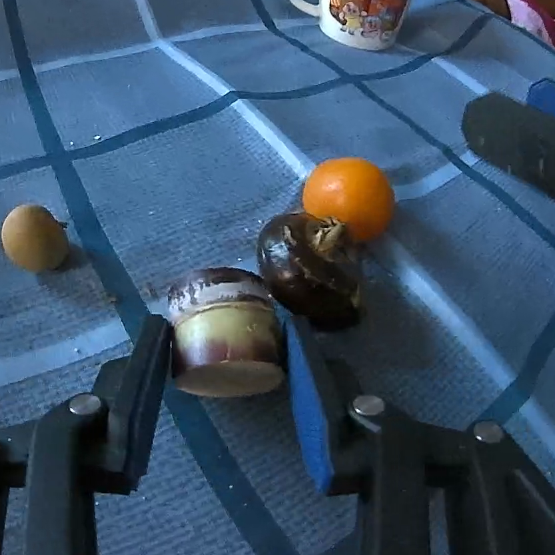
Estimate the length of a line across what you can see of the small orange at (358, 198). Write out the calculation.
Physical size ≈ 3.6 cm
Edges: (311, 172), (391, 217)
Size in the image = √((391 − 311)² + (217 − 172)²) = 92 px
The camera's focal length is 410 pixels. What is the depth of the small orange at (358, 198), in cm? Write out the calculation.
Distance from the camera = focal length × physical size ÷ size in the image = 410 × 3.6 ÷ 92 = 16.0 cm
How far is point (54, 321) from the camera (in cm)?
13.6
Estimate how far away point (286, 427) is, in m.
0.12
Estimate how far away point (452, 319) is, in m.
0.14
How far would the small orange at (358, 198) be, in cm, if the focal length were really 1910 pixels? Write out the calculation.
Distance from the camera = focal length × physical size ÷ size in the image = 1910 × 3.6 ÷ 92 = 74.7 cm
